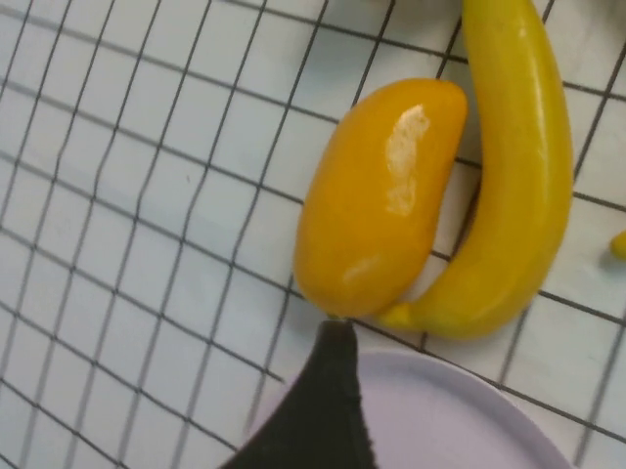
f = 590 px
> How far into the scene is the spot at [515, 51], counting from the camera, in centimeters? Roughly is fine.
That's 25 cm.
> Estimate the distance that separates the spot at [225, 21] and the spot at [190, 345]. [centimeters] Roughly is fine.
Around 21 cm, point to point.
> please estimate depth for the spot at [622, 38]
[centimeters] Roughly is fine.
28 cm or so.
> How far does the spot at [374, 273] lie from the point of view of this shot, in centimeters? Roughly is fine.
About 27 cm from the camera.
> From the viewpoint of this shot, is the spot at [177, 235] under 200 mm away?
No
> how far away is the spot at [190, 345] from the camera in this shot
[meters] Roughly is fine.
The spot at [190, 345] sits about 0.39 m away.
